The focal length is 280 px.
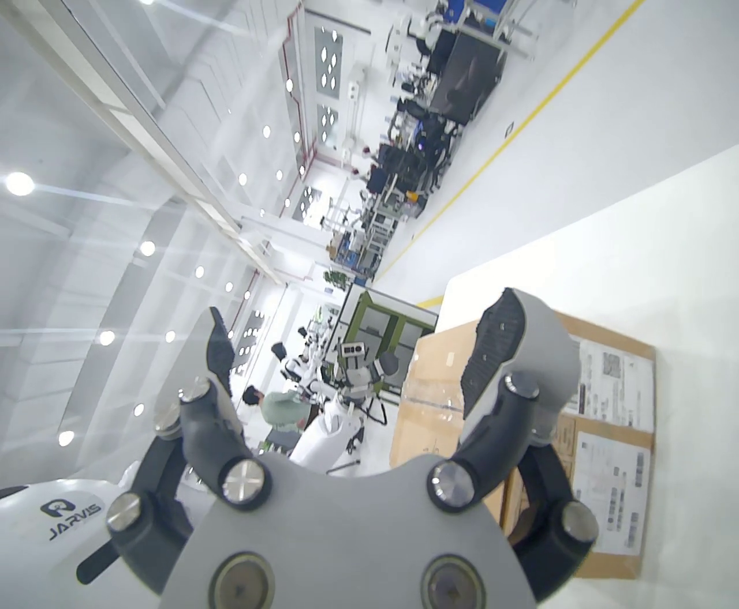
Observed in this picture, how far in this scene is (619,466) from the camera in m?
0.243

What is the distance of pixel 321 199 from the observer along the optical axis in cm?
619.4

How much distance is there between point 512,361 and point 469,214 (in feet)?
9.725

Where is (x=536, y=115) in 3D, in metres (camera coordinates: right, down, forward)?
(1.446, -1.425, 2.066)

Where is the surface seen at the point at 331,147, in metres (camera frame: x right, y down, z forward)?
(-0.576, -3.329, 6.230)

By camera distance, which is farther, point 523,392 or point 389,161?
point 389,161

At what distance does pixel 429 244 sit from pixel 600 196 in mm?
2487

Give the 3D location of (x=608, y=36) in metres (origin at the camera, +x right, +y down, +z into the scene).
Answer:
(1.571, -1.590, 1.439)

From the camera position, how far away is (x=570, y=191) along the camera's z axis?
142.3 cm

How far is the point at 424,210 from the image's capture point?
467.9cm

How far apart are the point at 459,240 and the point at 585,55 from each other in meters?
1.614

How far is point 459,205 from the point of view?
3105 millimetres

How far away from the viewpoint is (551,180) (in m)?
1.616

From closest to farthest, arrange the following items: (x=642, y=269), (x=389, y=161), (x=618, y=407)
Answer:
(x=618, y=407) < (x=642, y=269) < (x=389, y=161)

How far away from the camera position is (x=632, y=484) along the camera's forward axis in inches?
9.53

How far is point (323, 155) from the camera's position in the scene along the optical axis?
6.268m

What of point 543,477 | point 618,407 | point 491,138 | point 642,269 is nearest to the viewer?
point 543,477

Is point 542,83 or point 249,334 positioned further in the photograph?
point 249,334

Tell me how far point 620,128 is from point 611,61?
2.005 feet

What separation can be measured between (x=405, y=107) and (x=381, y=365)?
481.9cm

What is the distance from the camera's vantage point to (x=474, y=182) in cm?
290.9

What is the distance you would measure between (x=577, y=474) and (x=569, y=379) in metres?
0.268

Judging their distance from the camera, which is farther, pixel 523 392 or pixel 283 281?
pixel 283 281
